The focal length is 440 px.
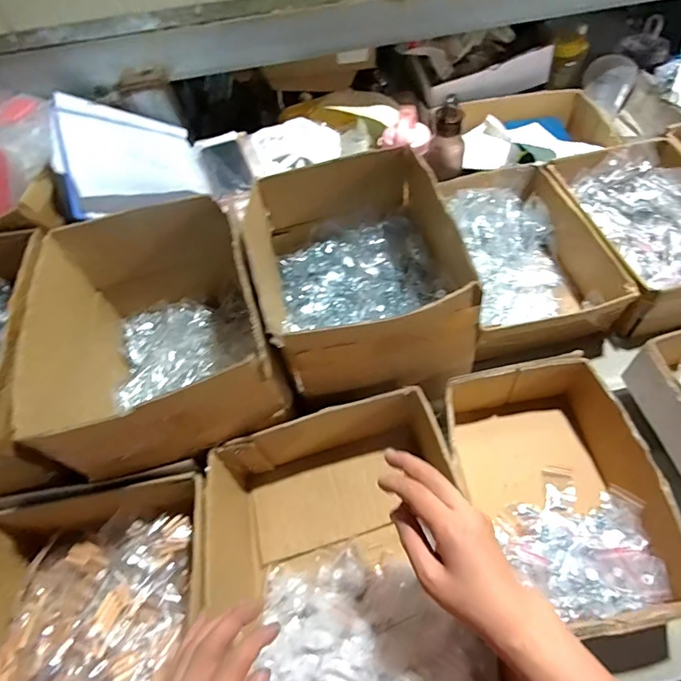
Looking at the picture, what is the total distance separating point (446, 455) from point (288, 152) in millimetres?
610

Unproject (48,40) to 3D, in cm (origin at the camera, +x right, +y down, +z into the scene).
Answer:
(-45.6, -47.2, 69.9)

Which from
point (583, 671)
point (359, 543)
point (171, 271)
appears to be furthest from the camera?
point (171, 271)

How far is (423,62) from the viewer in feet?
3.00

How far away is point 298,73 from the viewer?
0.93m

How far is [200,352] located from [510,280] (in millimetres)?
534

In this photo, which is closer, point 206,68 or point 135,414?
point 135,414

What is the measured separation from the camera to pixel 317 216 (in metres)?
0.73

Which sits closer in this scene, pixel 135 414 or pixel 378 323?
pixel 378 323

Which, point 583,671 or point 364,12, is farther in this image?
point 364,12

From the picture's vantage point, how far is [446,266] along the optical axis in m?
0.61

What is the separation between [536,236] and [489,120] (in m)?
0.31

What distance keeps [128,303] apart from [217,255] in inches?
6.76

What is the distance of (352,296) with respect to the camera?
0.73 m

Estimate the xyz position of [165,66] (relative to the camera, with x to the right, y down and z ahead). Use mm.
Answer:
(-300, -474, 756)

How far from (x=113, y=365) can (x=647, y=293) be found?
34.63 inches

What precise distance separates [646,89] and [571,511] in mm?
934

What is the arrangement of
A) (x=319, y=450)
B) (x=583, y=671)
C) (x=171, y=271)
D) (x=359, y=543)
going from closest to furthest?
(x=583, y=671)
(x=359, y=543)
(x=319, y=450)
(x=171, y=271)

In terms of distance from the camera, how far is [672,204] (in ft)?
2.45

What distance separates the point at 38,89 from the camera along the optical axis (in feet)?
2.41

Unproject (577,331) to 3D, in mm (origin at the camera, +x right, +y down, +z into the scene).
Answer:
(377, -16, 670)

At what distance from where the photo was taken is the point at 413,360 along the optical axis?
56.3 cm

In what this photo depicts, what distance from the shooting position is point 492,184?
76.7cm
